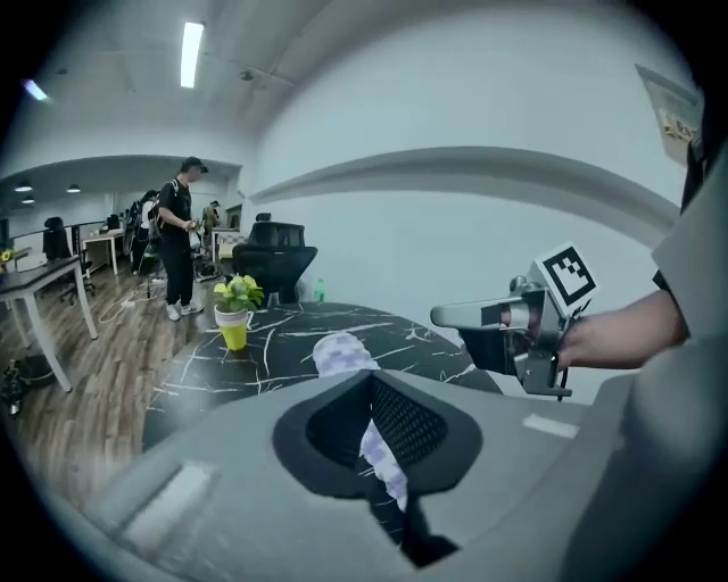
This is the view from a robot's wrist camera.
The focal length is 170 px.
range to pixel (388, 341) (mm):
515
3D distance between pixel (477, 205) and pixel (228, 260) (mm):
1831
pixel (313, 282) → pixel (388, 341) length (mm):
1273
closest to lens, pixel (265, 268) or pixel (313, 282):
pixel (265, 268)
point-to-point distance pixel (380, 192)–pixel (265, 268) (mm):
868
measured depth of pixel (228, 260) (mm):
1261
measured depth of pixel (380, 192) (mm):
1023
